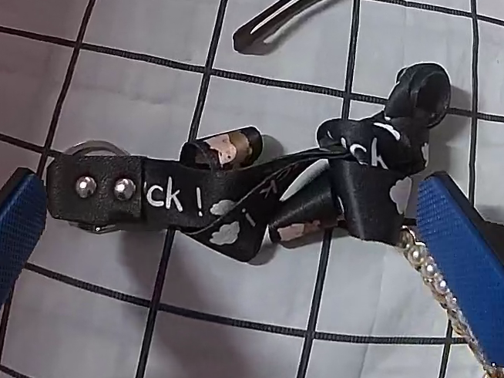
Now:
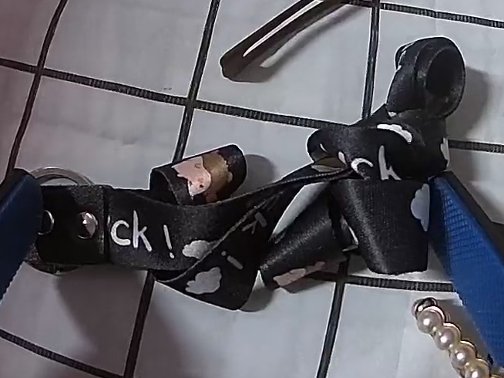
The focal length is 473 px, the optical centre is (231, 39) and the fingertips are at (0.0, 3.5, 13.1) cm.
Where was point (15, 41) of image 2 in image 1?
[55, 20]
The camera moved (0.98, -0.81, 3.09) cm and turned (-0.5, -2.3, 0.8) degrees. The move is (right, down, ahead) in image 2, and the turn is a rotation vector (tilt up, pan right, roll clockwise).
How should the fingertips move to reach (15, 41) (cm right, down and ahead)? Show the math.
Same point in image 1: (55, 20)
Lens distortion: too large to triangulate
Depth ≈ 13.8 cm
Right of the camera ≈ -6.8 cm
Down from the camera ≈ 0.0 cm
From the fingertips = (right, down, depth) − fingertips = (-6.8, 0.0, 13.8) − (0.0, 3.5, 13.1) = (-6.8, -3.5, 0.7) cm
Between the fingers? no
